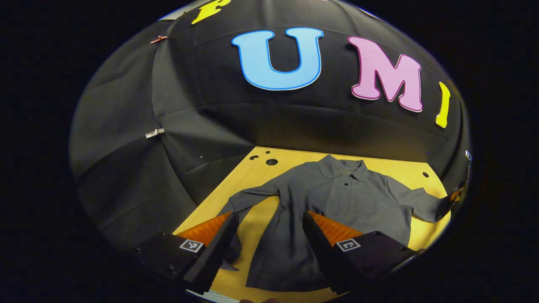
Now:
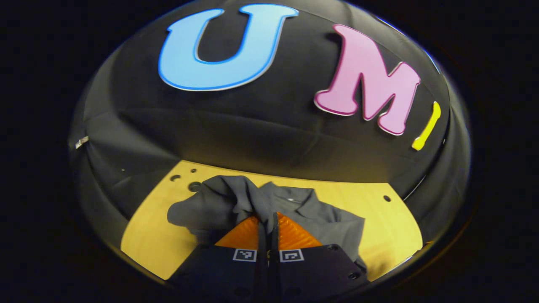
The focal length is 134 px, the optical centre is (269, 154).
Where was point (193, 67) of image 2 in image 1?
[273, 75]
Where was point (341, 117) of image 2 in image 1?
[371, 101]
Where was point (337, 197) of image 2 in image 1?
[383, 169]
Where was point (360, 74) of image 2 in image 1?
[375, 71]
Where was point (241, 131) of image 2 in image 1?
[309, 116]
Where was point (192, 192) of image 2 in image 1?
[269, 166]
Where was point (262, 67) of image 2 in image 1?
[317, 74]
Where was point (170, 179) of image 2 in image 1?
[249, 159]
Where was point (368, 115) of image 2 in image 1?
[389, 98]
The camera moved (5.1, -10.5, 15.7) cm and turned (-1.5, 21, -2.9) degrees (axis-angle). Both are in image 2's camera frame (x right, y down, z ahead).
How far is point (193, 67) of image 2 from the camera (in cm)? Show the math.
In image 1: (273, 75)
Lens distortion: too large to triangulate
Depth: about 20.0 cm
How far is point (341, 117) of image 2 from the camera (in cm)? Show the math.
In image 1: (371, 101)
Lens distortion: too large to triangulate
Depth: about 27.6 cm
